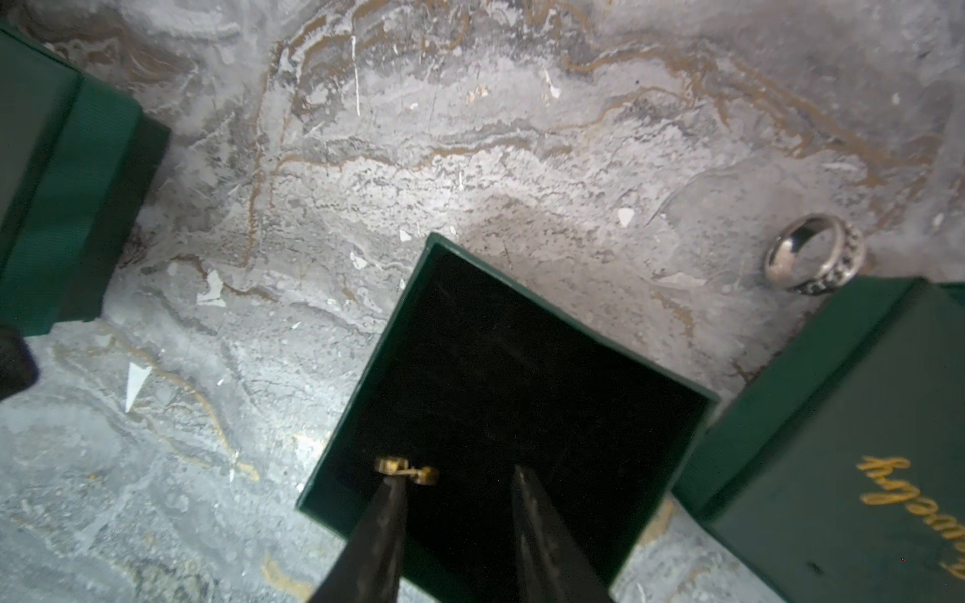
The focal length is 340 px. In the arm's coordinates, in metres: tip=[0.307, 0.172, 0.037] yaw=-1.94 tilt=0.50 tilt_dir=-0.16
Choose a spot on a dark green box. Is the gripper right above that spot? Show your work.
Dark green box: at (494, 386)
Where the gripper would land: (472, 455)
Error right in the picture ≈ 0.007 m
Error up in the picture ≈ 0.023 m
Picture right, in the arm's axes = (cos(yaw), sin(yaw)) = (cos(-1.94), sin(-1.94)) = (-0.361, -0.933)
Picture up, in the arm's axes = (-sin(yaw), cos(yaw)) = (0.933, -0.361)
Move = error right × picture right + error up × picture up = 0.007 × (-0.361, -0.933) + 0.023 × (0.933, -0.361) = (0.019, -0.015) m
Target = tip + move = (0.307, 0.172) + (0.019, -0.015) = (0.326, 0.157) m
Distance to move = √(0.019² + (-0.015)²) = 0.024 m
Lined up (within 0.02 m)? 0.024 ≥ 0.02, so no
